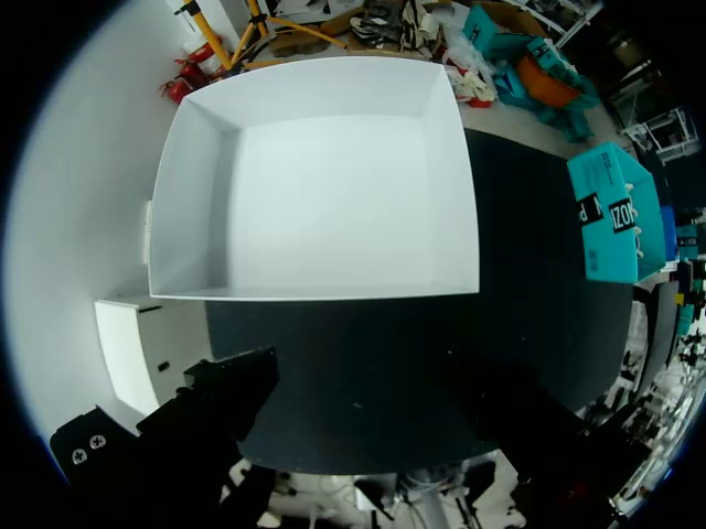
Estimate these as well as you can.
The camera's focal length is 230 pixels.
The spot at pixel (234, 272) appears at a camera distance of 13.3 inches.
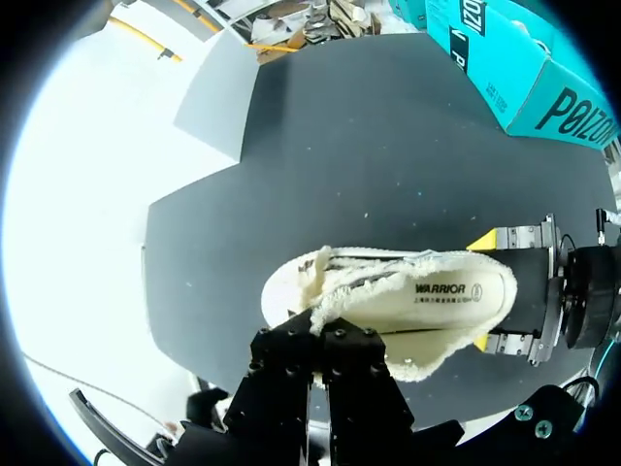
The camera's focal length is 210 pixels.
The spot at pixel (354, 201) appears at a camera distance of 9.1 inches.
